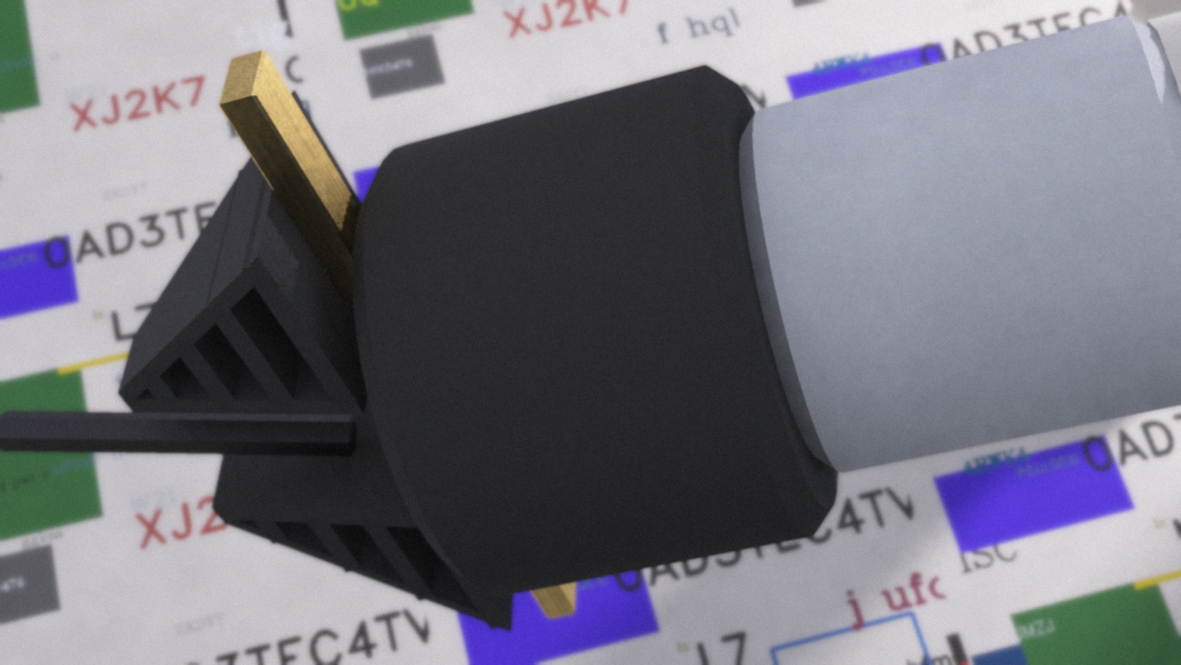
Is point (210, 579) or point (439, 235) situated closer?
point (439, 235)

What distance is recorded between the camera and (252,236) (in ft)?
0.817

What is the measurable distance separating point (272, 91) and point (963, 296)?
0.102 metres

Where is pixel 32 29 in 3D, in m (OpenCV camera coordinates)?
(-0.258, -0.140, 0.790)

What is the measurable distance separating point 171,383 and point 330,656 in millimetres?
408

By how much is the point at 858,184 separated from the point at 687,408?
0.040 metres

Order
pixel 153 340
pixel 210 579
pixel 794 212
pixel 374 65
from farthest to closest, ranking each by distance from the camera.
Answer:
1. pixel 374 65
2. pixel 210 579
3. pixel 153 340
4. pixel 794 212

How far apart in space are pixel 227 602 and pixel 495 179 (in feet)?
1.510

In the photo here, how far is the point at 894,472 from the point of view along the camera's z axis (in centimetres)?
70.2

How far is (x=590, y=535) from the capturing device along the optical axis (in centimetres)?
25.7

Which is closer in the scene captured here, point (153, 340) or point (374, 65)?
point (153, 340)

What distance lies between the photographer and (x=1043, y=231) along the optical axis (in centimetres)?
23.4

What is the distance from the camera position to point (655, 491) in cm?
24.9

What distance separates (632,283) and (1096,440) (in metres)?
0.514

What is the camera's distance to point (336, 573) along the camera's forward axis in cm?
68.2

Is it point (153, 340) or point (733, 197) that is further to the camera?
point (153, 340)

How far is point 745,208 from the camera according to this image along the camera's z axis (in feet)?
0.822

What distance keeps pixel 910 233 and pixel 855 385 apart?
23 millimetres

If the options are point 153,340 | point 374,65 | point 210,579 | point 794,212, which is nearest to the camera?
point 794,212

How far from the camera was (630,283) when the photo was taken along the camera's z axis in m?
0.240

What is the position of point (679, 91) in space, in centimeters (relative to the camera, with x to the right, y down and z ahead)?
(1.3, -3.6, 25.6)

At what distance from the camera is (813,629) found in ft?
2.213

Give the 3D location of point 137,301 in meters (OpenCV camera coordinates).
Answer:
(-0.194, -0.013, 0.732)
